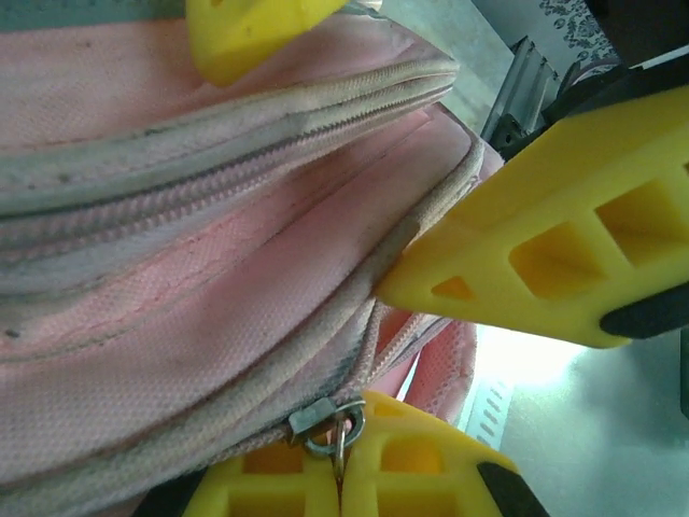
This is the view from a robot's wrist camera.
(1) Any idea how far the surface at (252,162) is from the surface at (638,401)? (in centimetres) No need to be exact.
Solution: 58 cm
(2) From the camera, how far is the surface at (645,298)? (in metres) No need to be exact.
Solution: 0.06 m
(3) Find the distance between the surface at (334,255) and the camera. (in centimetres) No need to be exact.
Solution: 7 cm
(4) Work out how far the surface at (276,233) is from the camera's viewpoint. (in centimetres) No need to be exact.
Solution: 8 cm
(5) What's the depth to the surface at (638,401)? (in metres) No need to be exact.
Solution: 0.49 m
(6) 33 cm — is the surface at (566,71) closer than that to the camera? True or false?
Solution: false
